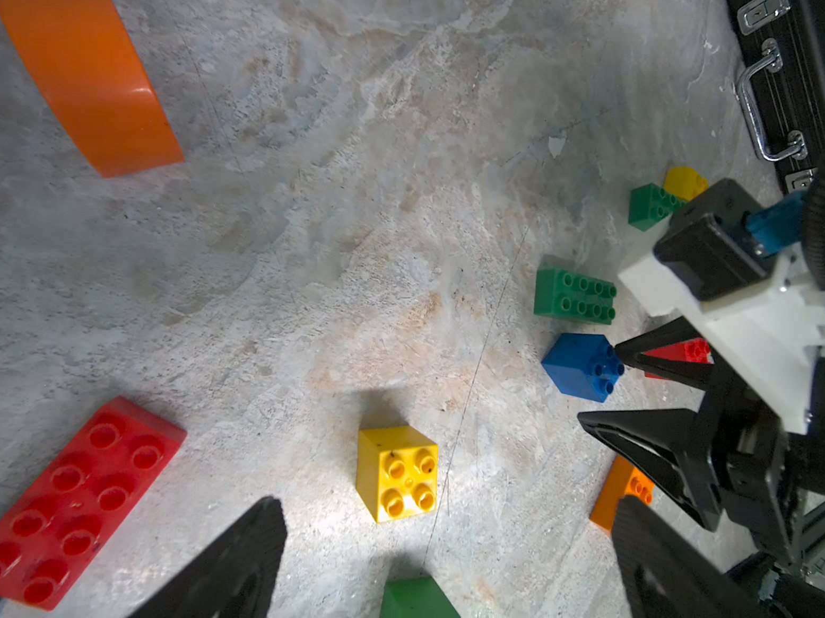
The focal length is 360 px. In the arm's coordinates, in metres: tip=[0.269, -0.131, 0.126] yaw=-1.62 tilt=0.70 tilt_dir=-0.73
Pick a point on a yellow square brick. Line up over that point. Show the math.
Yellow square brick: at (396, 475)
Going straight down, the gripper lands at: (347, 414)
Error right in the picture ≈ 0.013 m
Error up in the picture ≈ -0.020 m
Picture right, in the arm's axes = (cos(yaw), sin(yaw)) = (cos(-1.62), sin(-1.62)) = (-0.049, -0.999)
Picture up, in the arm's axes = (-sin(yaw), cos(yaw)) = (0.999, -0.049)
Move = error right × picture right + error up × picture up = 0.013 × (-0.049, -0.999) + (-0.020) × (0.999, -0.049) = (-0.021, -0.012) m
New position = tip + move = (0.269, -0.131) + (-0.021, -0.012) = (0.248, -0.143) m
Length of the move = √((-0.021)² + (-0.012)²) = 0.024 m
Lined up to begin with (within 0.02 m)? 0.024 ≥ 0.02, so no
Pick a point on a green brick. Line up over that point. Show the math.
Green brick: at (572, 296)
Going straight down, the gripper lands at: (347, 414)
Error right in the picture ≈ 0.157 m
Error up in the picture ≈ 0.066 m
Picture right, in the arm's axes = (cos(yaw), sin(yaw)) = (cos(-1.62), sin(-1.62)) = (-0.049, -0.999)
Picture up, in the arm's axes = (-sin(yaw), cos(yaw)) = (0.999, -0.049)
Move = error right × picture right + error up × picture up = 0.157 × (-0.049, -0.999) + 0.066 × (0.999, -0.049) = (0.058, -0.160) m
New position = tip + move = (0.269, -0.131) + (0.058, -0.160) = (0.327, -0.291) m
Length of the move = √(0.058² + (-0.160)²) = 0.170 m
Lined up to begin with (within 0.02 m)? 0.170 ≥ 0.02, so no
